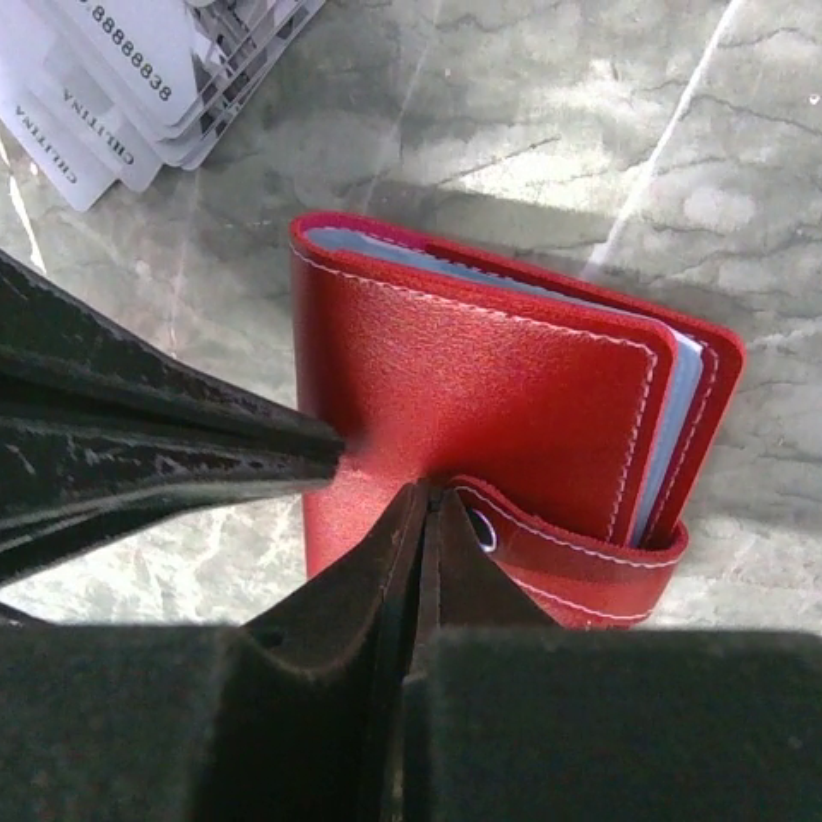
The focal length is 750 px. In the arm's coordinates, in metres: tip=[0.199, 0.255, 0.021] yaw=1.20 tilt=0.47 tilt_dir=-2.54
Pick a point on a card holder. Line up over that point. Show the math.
Card holder: pixel (507, 384)
Spot straight below the gripper: (461, 454)
Offset right in the picture ≈ 0.014 m
Offset up in the picture ≈ 0.030 m
Picture right, in the arm's axes = (cos(yaw), sin(yaw)) = (cos(1.20), sin(1.20)) = (0.362, 0.932)
Picture up, in the arm's axes = (-sin(yaw), cos(yaw)) = (-0.932, 0.362)
Move = offset right × picture right + offset up × picture up = 0.014 × (0.362, 0.932) + 0.030 × (-0.932, 0.362) = (-0.023, 0.024) m
Target = tip + move = (0.199, 0.255) + (-0.023, 0.024) = (0.176, 0.279) m
Length of the move = √((-0.023)² + 0.024²) = 0.033 m
Already lined up (within 0.02 m)? 0.033 ≥ 0.02, so no
